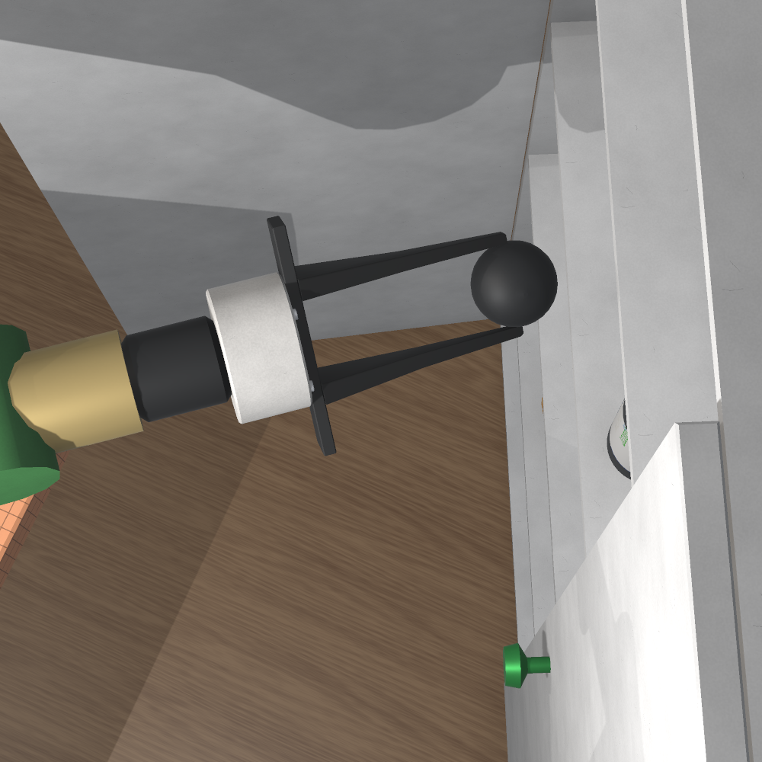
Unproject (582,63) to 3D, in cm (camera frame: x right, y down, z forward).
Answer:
(12.2, -19.2, 101.1)

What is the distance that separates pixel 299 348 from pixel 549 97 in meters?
0.46

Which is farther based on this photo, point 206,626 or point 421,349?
point 206,626

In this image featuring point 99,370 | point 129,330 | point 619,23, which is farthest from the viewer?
point 129,330

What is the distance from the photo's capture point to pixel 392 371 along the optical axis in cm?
75.9

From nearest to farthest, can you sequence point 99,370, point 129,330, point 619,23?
point 99,370
point 619,23
point 129,330

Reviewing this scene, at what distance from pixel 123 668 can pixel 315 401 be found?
2.858 ft

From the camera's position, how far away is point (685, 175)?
30.24 inches

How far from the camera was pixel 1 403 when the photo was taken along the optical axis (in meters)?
0.71

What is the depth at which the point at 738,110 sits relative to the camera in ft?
1.80

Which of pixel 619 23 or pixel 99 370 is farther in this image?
pixel 619 23

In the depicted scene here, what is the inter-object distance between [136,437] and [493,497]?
1.145 ft

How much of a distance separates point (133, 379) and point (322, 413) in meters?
0.09

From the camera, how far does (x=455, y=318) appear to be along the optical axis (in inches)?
63.65

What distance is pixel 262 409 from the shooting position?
0.74 meters

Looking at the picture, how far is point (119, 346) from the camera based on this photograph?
727mm

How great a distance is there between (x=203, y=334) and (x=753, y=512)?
0.30 m

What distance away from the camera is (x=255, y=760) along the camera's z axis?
5.034 ft

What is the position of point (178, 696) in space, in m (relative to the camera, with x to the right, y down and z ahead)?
(-0.188, 0.293, 1.551)

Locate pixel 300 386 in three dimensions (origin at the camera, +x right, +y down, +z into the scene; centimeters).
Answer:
(-3.5, 0.3, 73.5)

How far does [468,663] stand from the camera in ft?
5.09

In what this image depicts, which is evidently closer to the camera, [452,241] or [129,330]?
[452,241]
